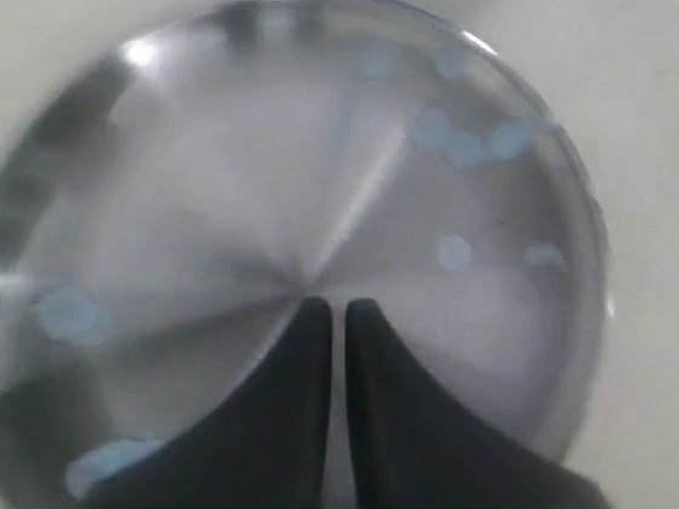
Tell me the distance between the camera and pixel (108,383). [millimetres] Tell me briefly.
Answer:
Roughly 188 millimetres from the viewpoint.
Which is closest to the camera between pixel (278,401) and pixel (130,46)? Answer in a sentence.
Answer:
Pixel (278,401) is in front.
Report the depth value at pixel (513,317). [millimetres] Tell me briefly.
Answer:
Maybe 202 millimetres.
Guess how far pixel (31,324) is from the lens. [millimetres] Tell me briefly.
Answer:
About 186 millimetres.
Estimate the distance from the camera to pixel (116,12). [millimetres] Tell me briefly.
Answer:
Maybe 196 millimetres.
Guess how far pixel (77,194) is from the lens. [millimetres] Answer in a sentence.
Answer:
It's 190 millimetres away.
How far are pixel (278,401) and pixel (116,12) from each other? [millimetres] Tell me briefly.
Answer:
Close to 166 millimetres.
